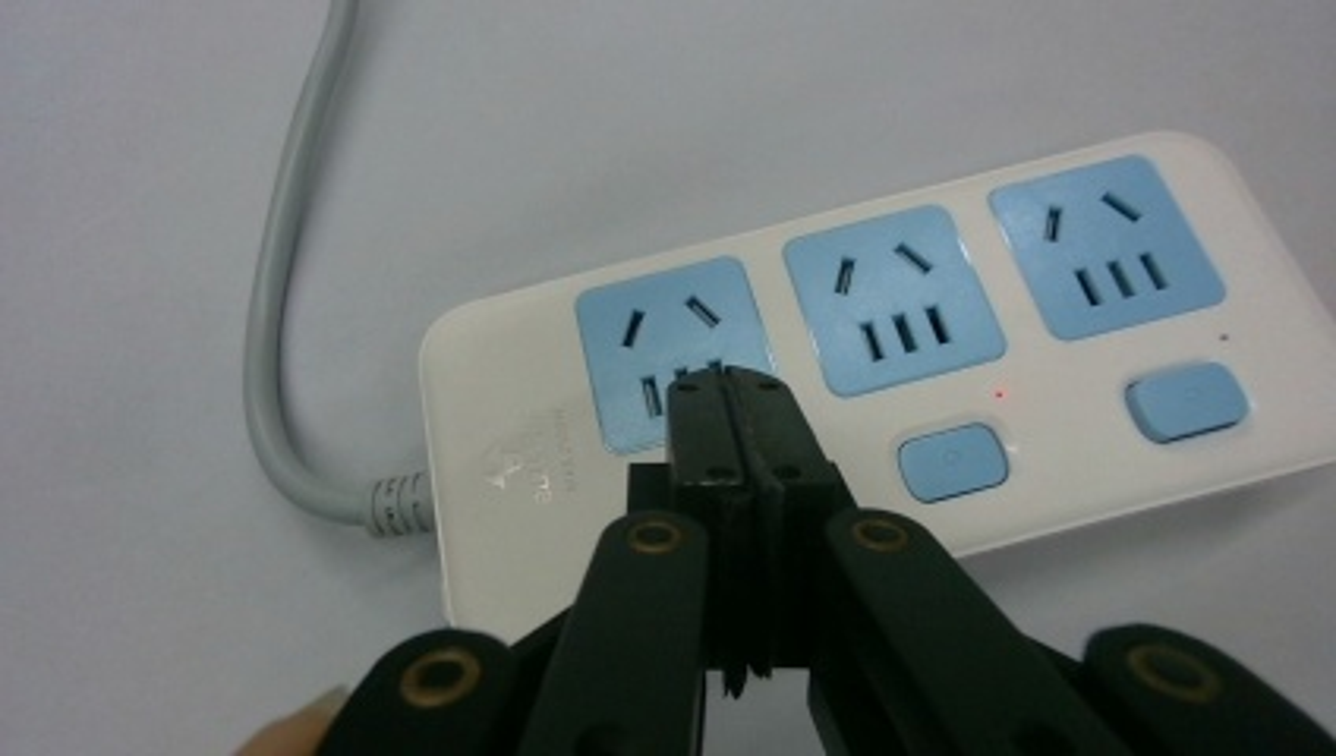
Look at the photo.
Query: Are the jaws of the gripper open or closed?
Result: Closed
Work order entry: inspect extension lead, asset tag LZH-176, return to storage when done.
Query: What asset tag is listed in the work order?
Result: LZH-176
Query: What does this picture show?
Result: A black gripper is held over a white power strip with blue socket panels and blue buttons, lying on a pale surface with its grey cord attached.
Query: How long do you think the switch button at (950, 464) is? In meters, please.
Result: 0.018
